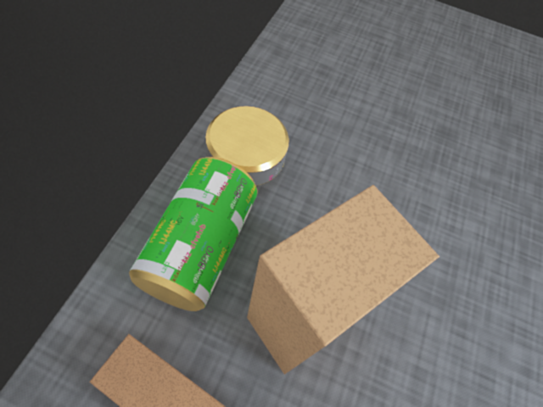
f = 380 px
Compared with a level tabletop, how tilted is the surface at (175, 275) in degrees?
15
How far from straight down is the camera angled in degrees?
29
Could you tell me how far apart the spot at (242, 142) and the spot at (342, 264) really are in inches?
8.3
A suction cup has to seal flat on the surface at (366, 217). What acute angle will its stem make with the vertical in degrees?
0
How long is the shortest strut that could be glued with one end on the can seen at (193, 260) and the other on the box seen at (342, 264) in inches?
1.3
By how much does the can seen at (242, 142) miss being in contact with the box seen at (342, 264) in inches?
4.1
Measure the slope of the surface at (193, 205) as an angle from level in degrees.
9
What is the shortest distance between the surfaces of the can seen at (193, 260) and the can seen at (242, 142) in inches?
0.5
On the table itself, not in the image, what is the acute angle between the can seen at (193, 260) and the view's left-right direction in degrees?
69
